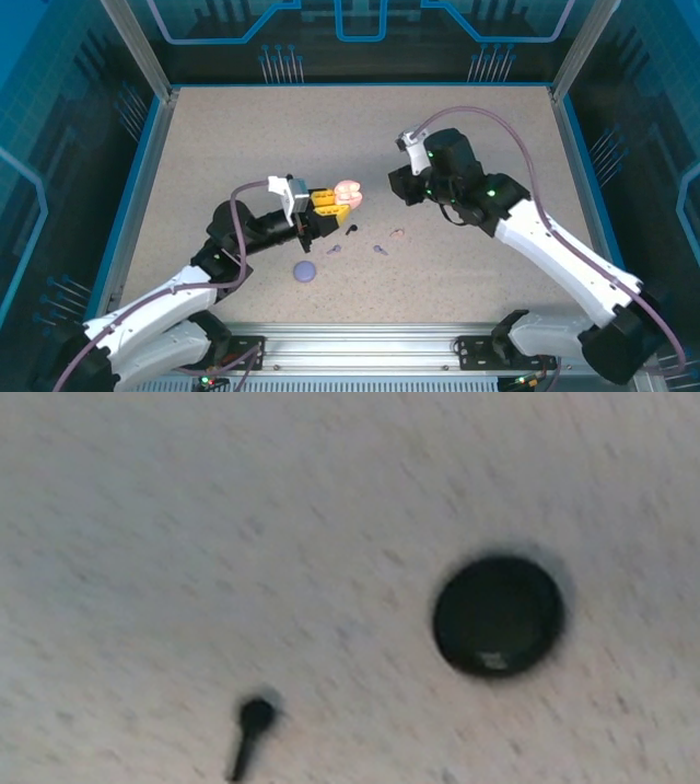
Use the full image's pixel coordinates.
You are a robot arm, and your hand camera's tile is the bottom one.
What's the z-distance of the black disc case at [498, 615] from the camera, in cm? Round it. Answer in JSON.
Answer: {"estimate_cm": 35}
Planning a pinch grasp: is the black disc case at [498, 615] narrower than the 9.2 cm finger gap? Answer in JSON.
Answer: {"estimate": true}
